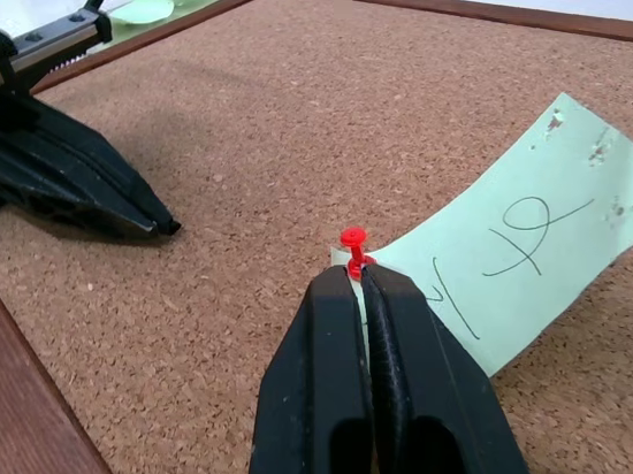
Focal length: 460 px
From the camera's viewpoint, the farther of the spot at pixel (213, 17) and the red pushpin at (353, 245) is the spot at pixel (213, 17).
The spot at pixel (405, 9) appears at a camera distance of 27.1 centimeters.
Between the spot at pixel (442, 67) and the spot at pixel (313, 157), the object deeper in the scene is the spot at pixel (442, 67).
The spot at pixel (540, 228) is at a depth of 9.9 centimeters.
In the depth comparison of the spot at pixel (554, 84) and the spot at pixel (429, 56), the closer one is the spot at pixel (554, 84).
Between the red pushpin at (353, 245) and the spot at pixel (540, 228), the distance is 4.3 centimeters.
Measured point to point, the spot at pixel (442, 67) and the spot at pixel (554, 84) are 4.9 centimeters apart.
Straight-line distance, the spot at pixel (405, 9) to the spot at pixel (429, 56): 7.2 centimeters.
